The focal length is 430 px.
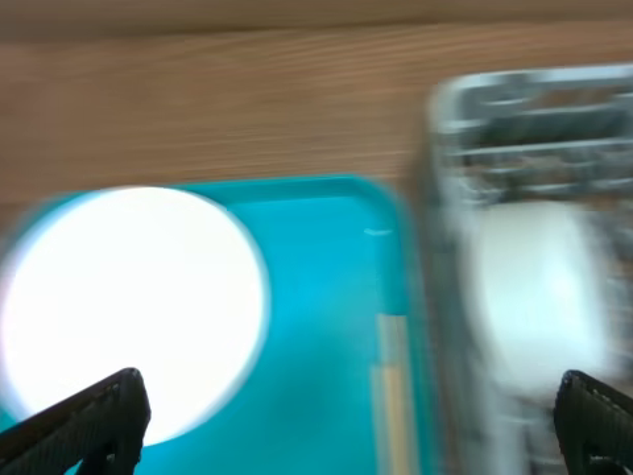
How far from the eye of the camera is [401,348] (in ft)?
1.01

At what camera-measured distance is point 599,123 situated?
0.996 feet

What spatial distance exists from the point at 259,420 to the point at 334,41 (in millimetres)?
330

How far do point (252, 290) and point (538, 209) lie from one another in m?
0.21

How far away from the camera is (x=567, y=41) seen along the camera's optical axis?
1.236ft

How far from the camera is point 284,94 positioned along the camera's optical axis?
385 millimetres

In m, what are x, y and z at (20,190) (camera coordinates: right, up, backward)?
(-0.249, 0.040, -0.379)

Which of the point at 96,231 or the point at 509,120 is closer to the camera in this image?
the point at 509,120

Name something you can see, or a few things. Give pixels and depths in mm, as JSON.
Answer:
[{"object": "pale bowl", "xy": [541, 297], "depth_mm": 193}]

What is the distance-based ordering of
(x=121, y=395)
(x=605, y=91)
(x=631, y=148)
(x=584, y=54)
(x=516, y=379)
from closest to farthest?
(x=121, y=395)
(x=516, y=379)
(x=605, y=91)
(x=631, y=148)
(x=584, y=54)

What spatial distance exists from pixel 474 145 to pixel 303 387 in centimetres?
21.9

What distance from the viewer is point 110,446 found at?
85 mm

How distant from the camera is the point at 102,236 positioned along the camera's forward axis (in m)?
0.34

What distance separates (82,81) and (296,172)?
22.1 cm

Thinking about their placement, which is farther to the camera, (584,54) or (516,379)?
(584,54)

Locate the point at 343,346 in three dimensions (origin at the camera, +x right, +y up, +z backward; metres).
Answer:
(0.021, -0.081, -0.318)

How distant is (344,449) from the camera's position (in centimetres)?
29.8

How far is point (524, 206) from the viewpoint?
222 millimetres
